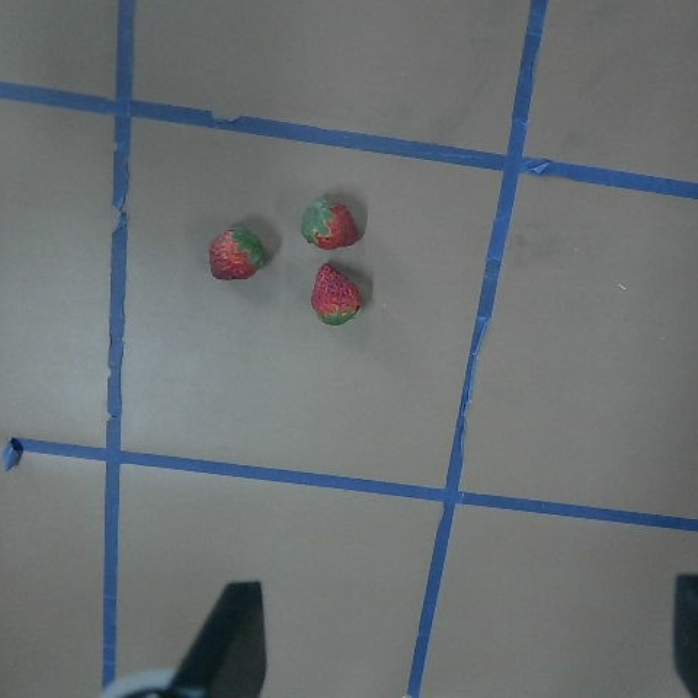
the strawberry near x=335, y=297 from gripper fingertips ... 28.5 cm.
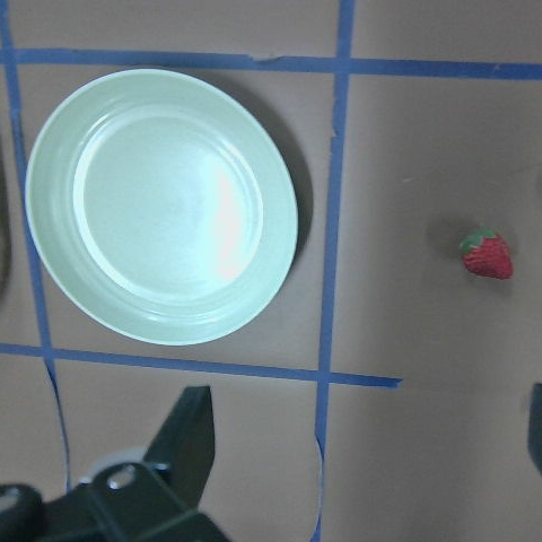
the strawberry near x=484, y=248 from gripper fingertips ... 22.0 cm.
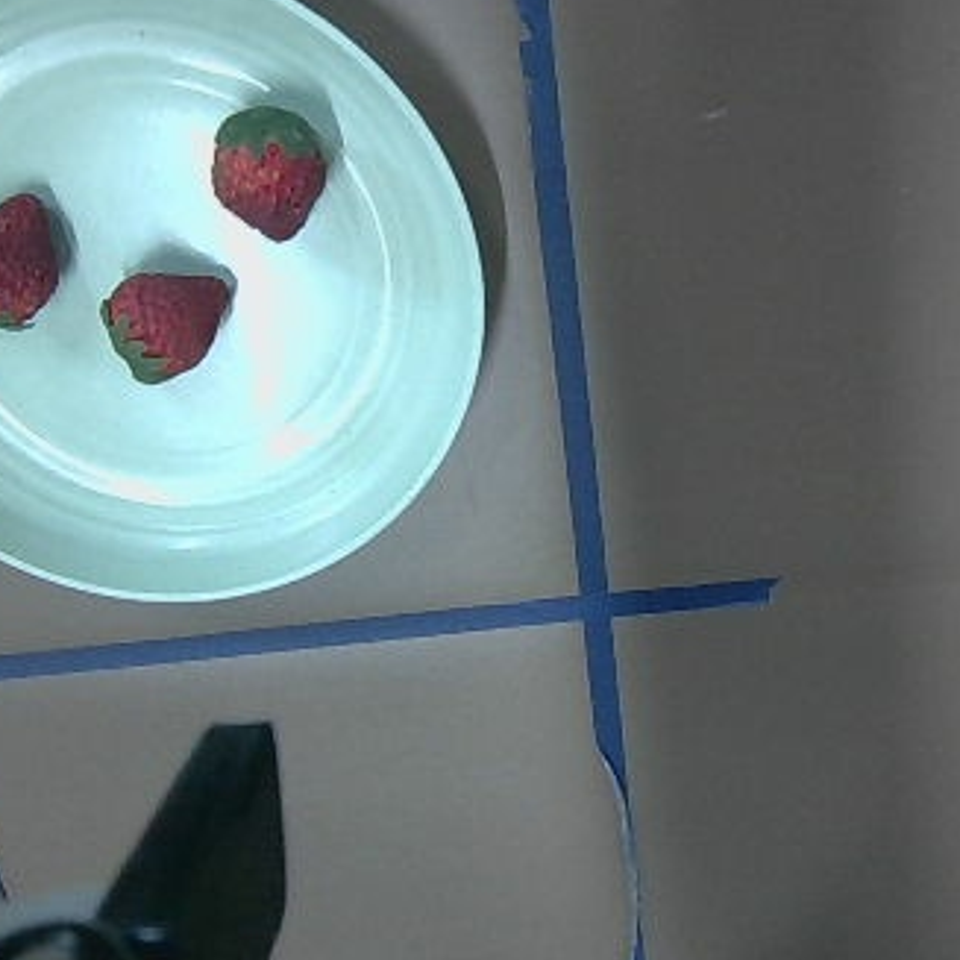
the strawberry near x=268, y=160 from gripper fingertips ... 26.1 cm.
